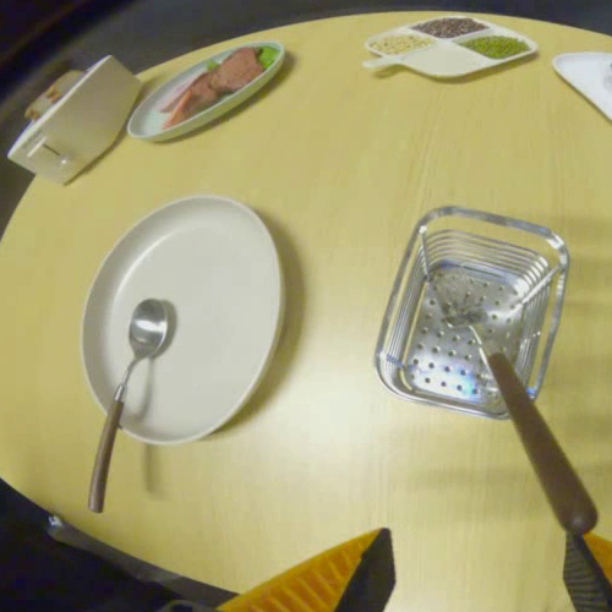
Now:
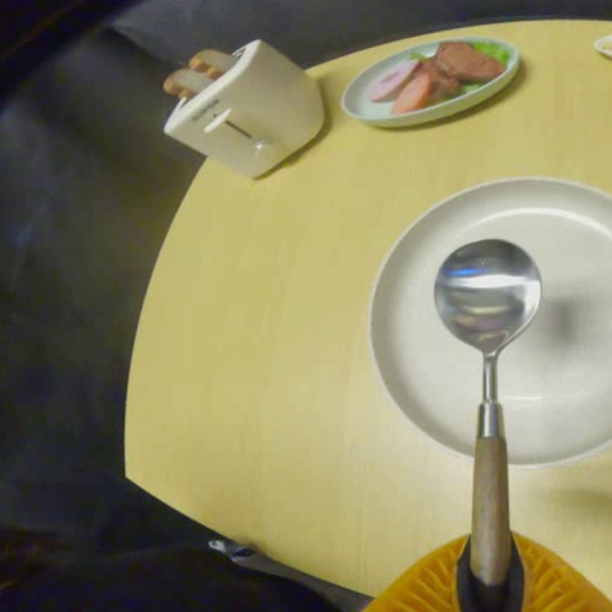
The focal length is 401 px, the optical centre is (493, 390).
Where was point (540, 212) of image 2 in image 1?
[206, 226]
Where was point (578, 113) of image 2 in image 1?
[295, 117]
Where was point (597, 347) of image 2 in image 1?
[219, 348]
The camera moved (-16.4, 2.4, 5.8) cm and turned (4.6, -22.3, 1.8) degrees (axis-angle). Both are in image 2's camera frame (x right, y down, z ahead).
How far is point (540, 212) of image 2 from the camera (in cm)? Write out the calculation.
Match in image 1: (206, 226)
Lens distortion: too large to triangulate
Estimated depth ≈ 27.0 cm
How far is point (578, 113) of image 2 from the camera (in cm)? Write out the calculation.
Match in image 1: (295, 117)
Lens distortion: too large to triangulate
Estimated depth ≈ 28.7 cm
